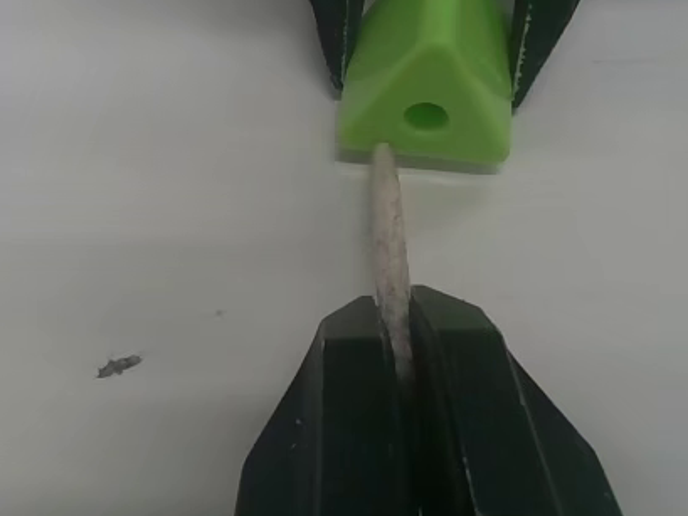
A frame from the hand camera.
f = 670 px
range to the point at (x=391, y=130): 11.7 cm
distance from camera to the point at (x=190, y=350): 10.9 cm
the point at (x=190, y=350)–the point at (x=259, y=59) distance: 6.1 cm
